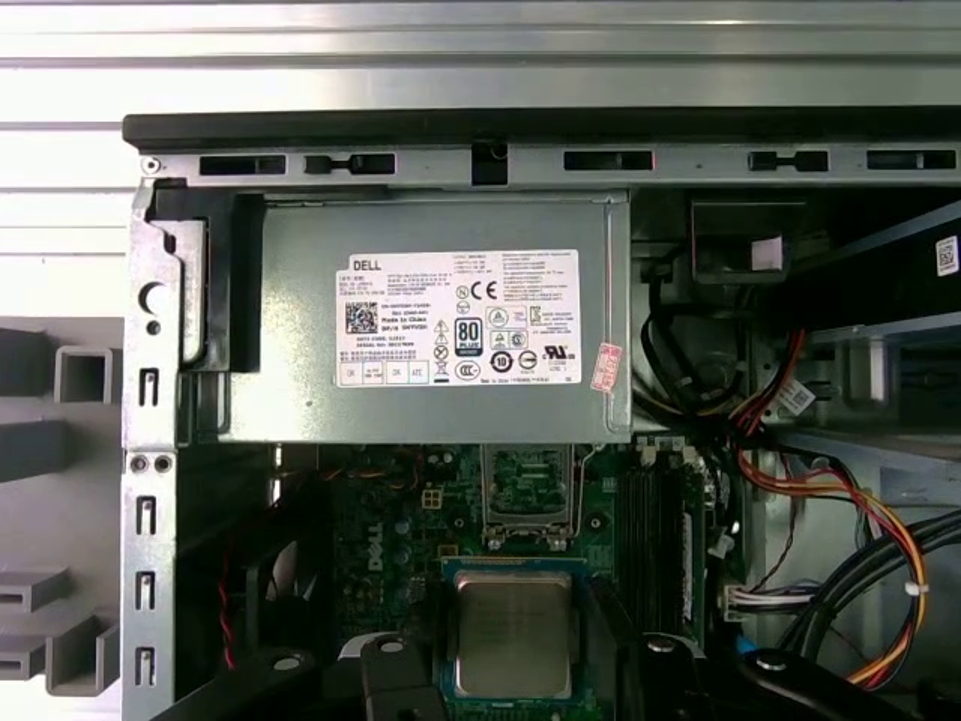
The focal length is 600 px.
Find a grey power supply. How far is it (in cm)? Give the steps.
Position in the image: (436, 325)
Opposite edges: (263, 317), (628, 317)
Span in pixels = 628 − 263 = 365 px
Real span ≈ 11.7 cm
Distance = focal length × real span ÷ span in pixels = 600 × 11.7 ÷ 365 = 19.2 cm
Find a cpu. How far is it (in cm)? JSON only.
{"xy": [512, 633], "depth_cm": 15.1}
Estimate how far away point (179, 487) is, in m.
0.177
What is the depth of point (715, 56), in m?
0.350
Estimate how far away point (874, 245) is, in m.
0.238
